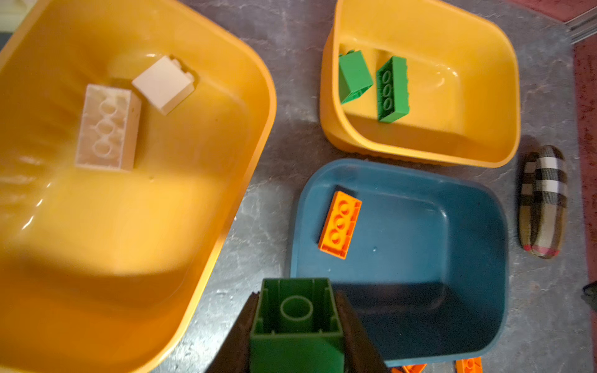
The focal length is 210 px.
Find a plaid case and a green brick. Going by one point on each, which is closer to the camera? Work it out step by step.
Plaid case: at (535, 207), depth ≈ 30.8 cm
Green brick: at (392, 106), depth ≈ 24.7 cm
Compare the depths: 24.7 < 30.8
Closer to the camera: green brick
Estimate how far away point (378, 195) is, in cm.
26.2
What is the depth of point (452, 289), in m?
0.268
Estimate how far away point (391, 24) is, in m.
0.246
